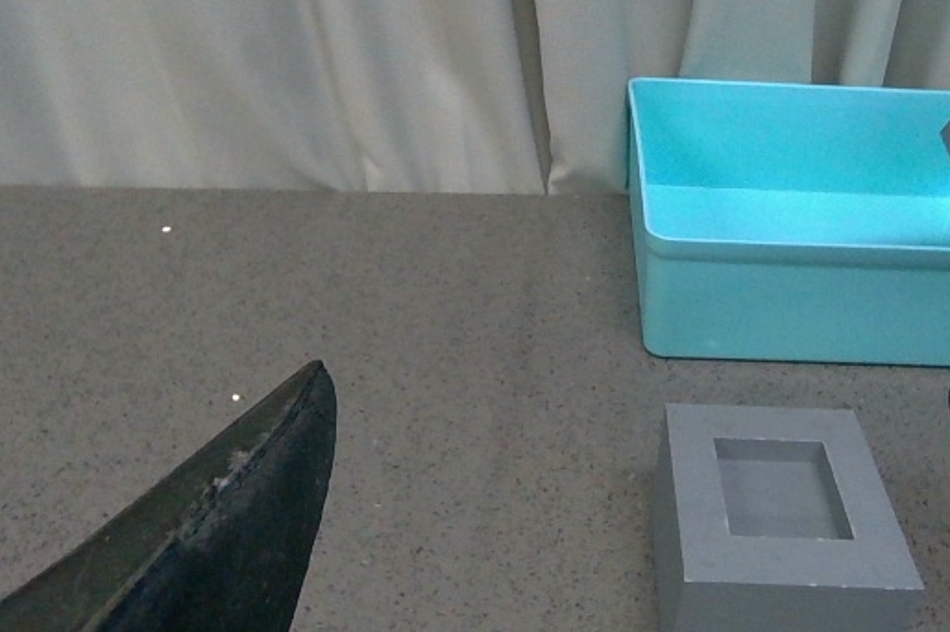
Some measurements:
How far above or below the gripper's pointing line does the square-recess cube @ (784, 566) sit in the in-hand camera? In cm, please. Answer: 18.1cm down
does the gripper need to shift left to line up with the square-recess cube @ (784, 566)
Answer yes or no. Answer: No
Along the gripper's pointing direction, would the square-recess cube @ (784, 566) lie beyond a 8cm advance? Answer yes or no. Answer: Yes
